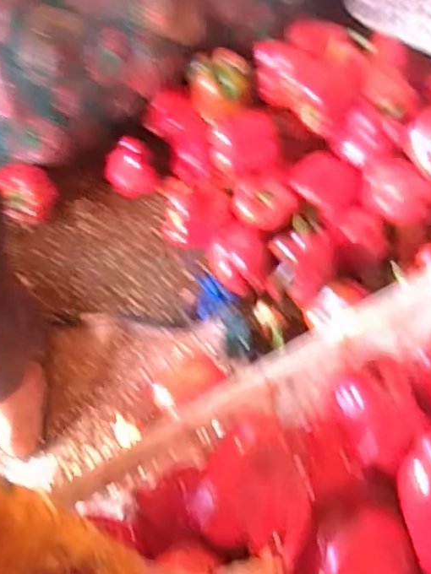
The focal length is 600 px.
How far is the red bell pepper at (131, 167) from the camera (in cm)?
100.4
